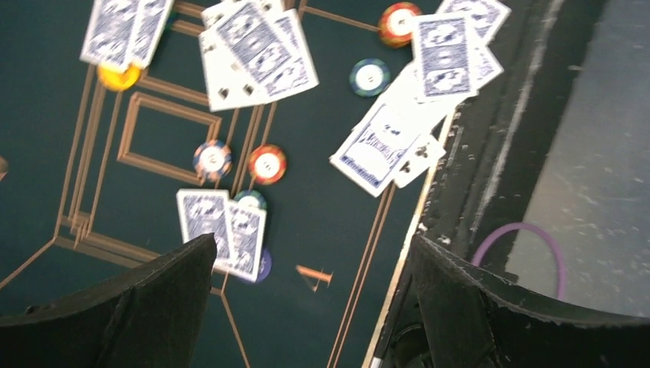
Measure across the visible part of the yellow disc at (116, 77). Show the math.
True size ~ 4.8 cm
Opposite edges: (98, 77), (138, 78)
Apparent size = sqrt((138 - 98)**2 + (78 - 77)**2) = 40 px
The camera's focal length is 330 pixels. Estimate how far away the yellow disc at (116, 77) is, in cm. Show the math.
Depth = focal length * true size / apparent size = 330 * 4.8 / 40 = 39.6 cm
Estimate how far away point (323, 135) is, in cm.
37.5
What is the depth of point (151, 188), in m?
0.390
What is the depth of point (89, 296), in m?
0.080
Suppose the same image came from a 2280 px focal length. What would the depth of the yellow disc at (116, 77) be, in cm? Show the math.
Depth = focal length * true size / apparent size = 2280 * 4.8 / 40 = 273.6 cm
